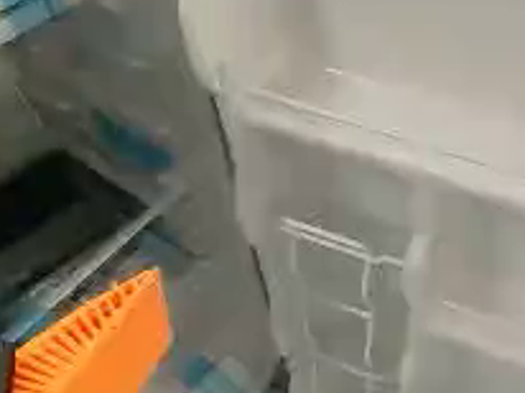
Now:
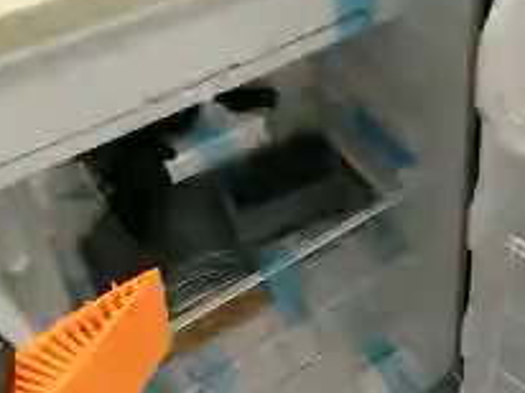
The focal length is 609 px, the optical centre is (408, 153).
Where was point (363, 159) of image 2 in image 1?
[117, 168]
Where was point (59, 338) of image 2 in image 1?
moved
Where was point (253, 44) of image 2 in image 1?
out of view
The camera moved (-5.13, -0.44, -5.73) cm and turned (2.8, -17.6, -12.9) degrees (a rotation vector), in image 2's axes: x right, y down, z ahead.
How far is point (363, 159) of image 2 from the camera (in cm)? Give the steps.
In image 1: (117, 168)
Lens distortion: small
With the camera's turn undone = (117, 168) rotated by (-2.8, 17.6, 12.9) degrees = (322, 155)
Shift in x = 322 − 363 = -41 px
Pixels from centre = 322 − 408 = -86 px
Depth = (focal length × move right − pixels from centre × move ahead) / shift = (609 × (-5.13) − (-86) × (-5.73)) / (-41) = (-3124.17 − 492.78) / (-41) = -3616.95 / (-41) = 88.2 cm
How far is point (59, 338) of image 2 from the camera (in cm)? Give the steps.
In image 1: it moved, so can't triangulate
Depth by eye ≈ 14.7 cm
